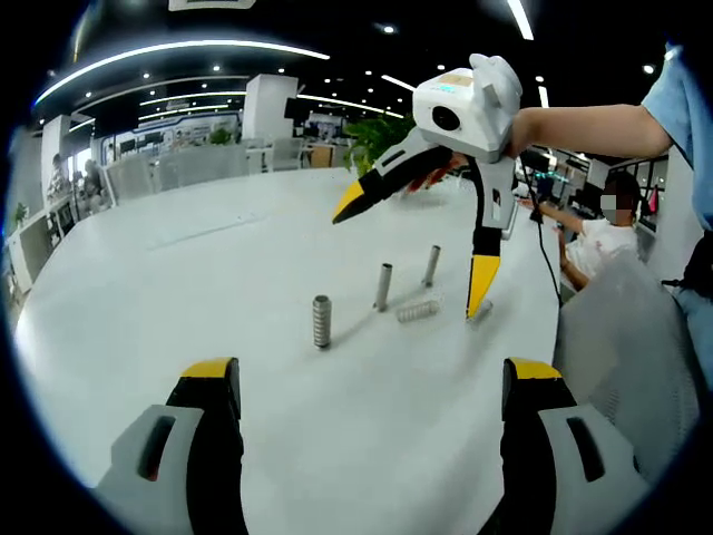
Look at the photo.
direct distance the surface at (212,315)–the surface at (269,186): 0.642m
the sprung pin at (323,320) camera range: 0.188m
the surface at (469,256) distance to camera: 0.423m
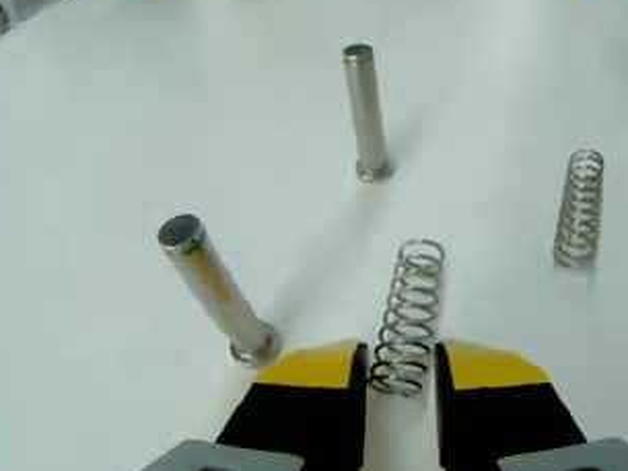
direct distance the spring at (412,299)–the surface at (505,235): 0.043m
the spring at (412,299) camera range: 0.141m
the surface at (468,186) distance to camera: 0.170m
